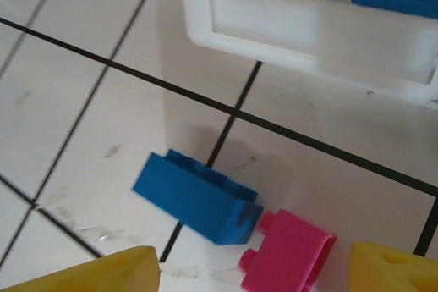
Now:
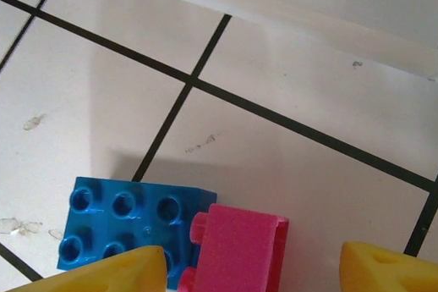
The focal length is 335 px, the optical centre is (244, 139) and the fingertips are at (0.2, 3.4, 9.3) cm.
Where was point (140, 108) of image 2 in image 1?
[195, 136]
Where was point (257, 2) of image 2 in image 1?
[282, 55]
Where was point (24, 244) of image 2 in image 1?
[110, 247]
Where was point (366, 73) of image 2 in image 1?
[378, 100]
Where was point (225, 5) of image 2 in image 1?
[258, 55]
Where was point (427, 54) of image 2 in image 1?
[416, 88]
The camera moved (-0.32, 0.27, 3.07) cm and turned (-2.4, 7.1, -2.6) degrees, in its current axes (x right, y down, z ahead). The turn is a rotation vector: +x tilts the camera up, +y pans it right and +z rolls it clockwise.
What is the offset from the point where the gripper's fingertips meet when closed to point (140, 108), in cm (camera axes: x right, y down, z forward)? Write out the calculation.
In image 1: (195, 136)
Lens distortion: small
Corrected for the turn = (195, 136) rotated by (2.4, -7.1, 2.6) degrees = (152, 118)
Parallax in x = 152 − 140 = 12 px
Pixels from centre = 152 − 244 = -92 px
Depth = (focal length × move right − pixels from centre × move ahead) / parallax = (335 × (-0.32) − (-92) × 3.07) / 12 = (-107.2 − (-282.44)) / 12 = 175.24 / 12 = 14.6 cm
Right of the camera = (x − centre x) × depth / focal length = (140 − 244) × 14.6 / 335 = -4.5 cm
Down from the camera = (y − centre y) × depth / focal length = (108 − 139) × 14.6 / 335 = -1.4 cm
Offset = (right, down, depth) − fingertips = (-4.5, -1.4, 14.6) − (0.2, 3.4, 9.3) = (-4.7, -4.8, 5.3) cm
Between the fingers? no
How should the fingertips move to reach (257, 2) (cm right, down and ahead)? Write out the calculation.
In image 1: (282, 55)
Lens distortion: small
Corrected for the turn = (282, 55) rotated by (2.4, -7.1, 2.6) degrees = (245, 41)
Parallax in y = 41 − 2 = 39 px
Pixels from centre = 41 − 139 = -98 px
Depth = (focal length × move down − pixels from centre × move ahead) / parallax = (335 × 0.27 − (-98) × 3.07) / 39 = (90.45 − (-300.86)) / 39 = 391.31 / 39 = 10.0 cm
Right of the camera = (x − centre x) × depth / focal length = (257 − 244) × 10.0 / 335 = 0.4 cm
Down from the camera = (y − centre y) × depth / focal length = (2 − 139) × 10.0 / 335 = -4.1 cm
Offset = (right, down, depth) − fingertips = (0.4, -4.1, 10.0) − (0.2, 3.4, 9.3) = (0.2, -7.5, 0.7) cm
Between the fingers? no
